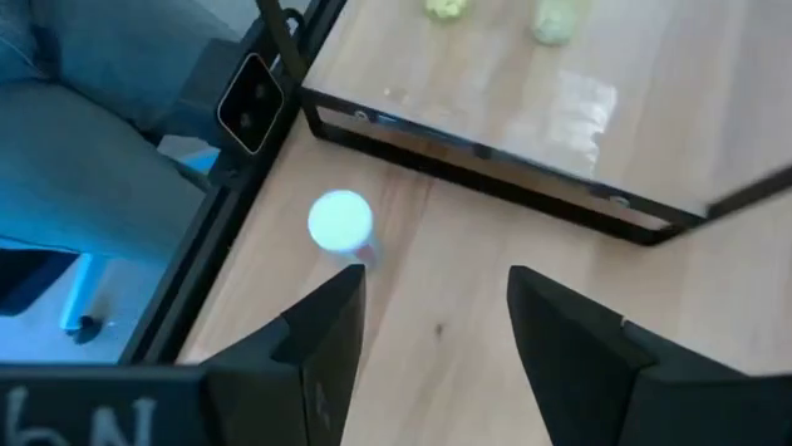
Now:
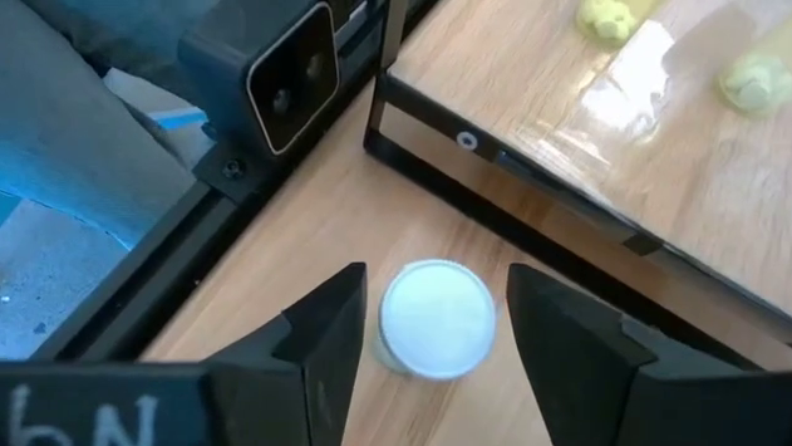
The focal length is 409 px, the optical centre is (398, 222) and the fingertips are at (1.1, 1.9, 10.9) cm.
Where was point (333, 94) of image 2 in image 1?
[281, 105]
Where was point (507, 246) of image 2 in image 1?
[423, 176]
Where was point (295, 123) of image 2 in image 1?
[261, 131]
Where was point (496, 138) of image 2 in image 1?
[374, 109]
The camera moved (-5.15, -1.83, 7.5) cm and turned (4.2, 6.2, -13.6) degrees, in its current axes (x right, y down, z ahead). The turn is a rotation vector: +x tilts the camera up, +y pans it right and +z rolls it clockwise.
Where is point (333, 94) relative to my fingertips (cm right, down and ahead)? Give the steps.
Same point in image 1: (281, 105)
Lens distortion: small
With the camera's turn undone = (281, 105) rotated by (-4.2, -6.2, 13.6) degrees = (263, 104)
Shift in x = 263 - 333 = -70 px
Pixels from centre = 263 - 398 = -135 px
Depth = (focal length * move right - pixels from centre * move ahead) / shift = (409 * (-5.15) - (-135) * 7.5) / (-70) = (-2106.35 - (-1012.5)) / (-70) = -1093.85 / (-70) = 15.6 cm
Right of the camera = (x - centre x) * depth / focal length = (333 - 398) * 15.6 / 409 = -2.5 cm
Down from the camera = (y - centre y) * depth / focal length = (94 - 222) * 15.6 / 409 = -4.9 cm
Offset = (right, down, depth) - fingertips = (-2.5, -4.9, 15.6) - (1.1, 1.9, 10.9) = (-3.6, -6.8, 4.7) cm
If I closed now, would that point be between the fingertips? no
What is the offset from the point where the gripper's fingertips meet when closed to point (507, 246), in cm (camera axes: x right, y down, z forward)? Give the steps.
Same point in image 1: (423, 176)
Lens distortion: small
With the camera's turn undone = (423, 176) rotated by (-4.2, -6.2, 13.6) degrees = (386, 208)
Shift in x = 386 - 507 = -121 px
Pixels from centre = 386 - 398 = -12 px
Depth = (focal length * move right - pixels from centre * move ahead) / shift = (409 * (-5.15) - (-12) * 7.5) / (-121) = (-2106.35 - (-90)) / (-121) = -2016.35 / (-121) = 16.7 cm
Right of the camera = (x - centre x) * depth / focal length = (507 - 398) * 16.7 / 409 = 4.5 cm
Down from the camera = (y - centre y) * depth / focal length = (246 - 222) * 16.7 / 409 = 1.0 cm
Offset = (right, down, depth) - fingertips = (4.5, 1.0, 16.7) - (1.1, 1.9, 10.9) = (3.4, -0.9, 5.8) cm
If I closed now, would that point be between the fingertips? no
